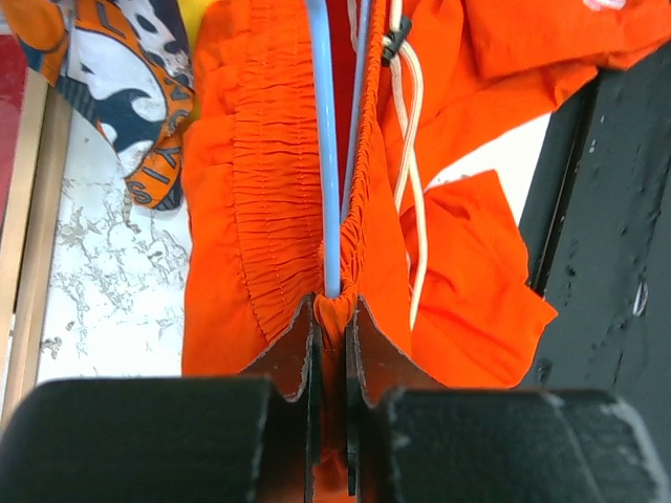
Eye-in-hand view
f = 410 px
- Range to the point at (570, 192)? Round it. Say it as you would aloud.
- thirty centimetres
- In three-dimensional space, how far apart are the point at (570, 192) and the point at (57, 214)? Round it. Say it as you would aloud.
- forty-one centimetres
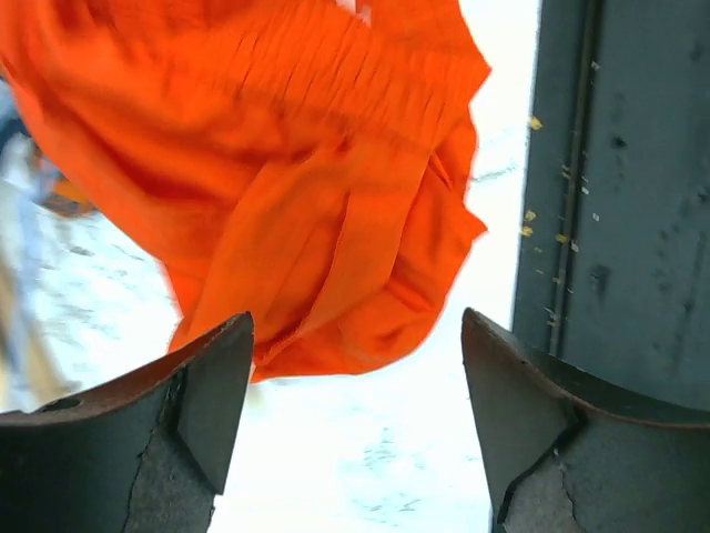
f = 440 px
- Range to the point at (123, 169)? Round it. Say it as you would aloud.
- nineteen centimetres
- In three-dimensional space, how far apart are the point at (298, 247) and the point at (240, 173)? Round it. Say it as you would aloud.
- four centimetres
